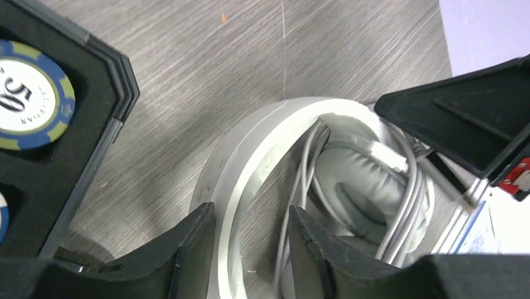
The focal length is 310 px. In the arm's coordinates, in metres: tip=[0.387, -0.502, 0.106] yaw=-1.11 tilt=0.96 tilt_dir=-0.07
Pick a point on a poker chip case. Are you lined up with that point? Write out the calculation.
Poker chip case: at (43, 176)
Where the gripper would land if lowered vertically: (241, 207)
Offset right in the picture ≈ -0.082 m
Offset up in the picture ≈ 0.019 m
Picture right, in the arm's axes = (cos(yaw), sin(yaw)) = (cos(-1.11), sin(-1.11)) = (0.445, -0.896)
Picture up, in the arm's axes = (-sin(yaw), cos(yaw)) = (0.896, 0.445)
Move = offset right × picture right + offset up × picture up = -0.082 × (0.445, -0.896) + 0.019 × (0.896, 0.445) = (-0.019, 0.082) m
Goal = tip + move = (0.387, -0.502) + (-0.019, 0.082) = (0.368, -0.420) m
Distance to move = √((-0.019)² + 0.082²) = 0.084 m
Lined up (within 0.02 m)? 0.084 ≥ 0.02, so no
